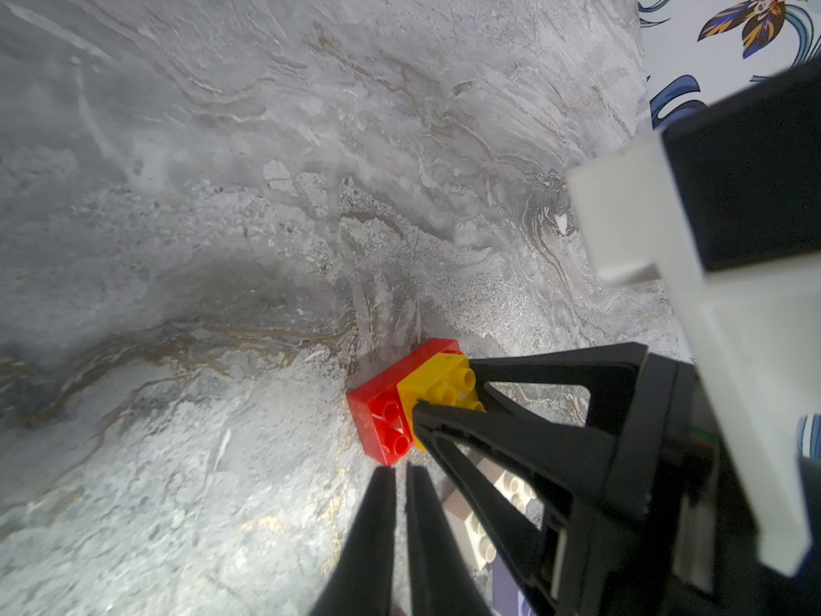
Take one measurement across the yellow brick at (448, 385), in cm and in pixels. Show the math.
Actual size ≈ 3.9 cm
Endpoints: (400, 401), (475, 377)
Apparent size = √((475 - 400)² + (401 - 377)²) = 79 px
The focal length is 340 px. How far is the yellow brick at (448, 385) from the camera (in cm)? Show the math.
Distance from the camera = focal length × actual size / apparent size = 340 × 3.9 / 79 = 16.8 cm
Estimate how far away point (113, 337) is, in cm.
11.4
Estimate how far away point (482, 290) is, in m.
0.232
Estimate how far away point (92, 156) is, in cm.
11.3
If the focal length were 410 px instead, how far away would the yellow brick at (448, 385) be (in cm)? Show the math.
Distance from the camera = focal length × actual size / apparent size = 410 × 3.9 / 79 = 20.2 cm
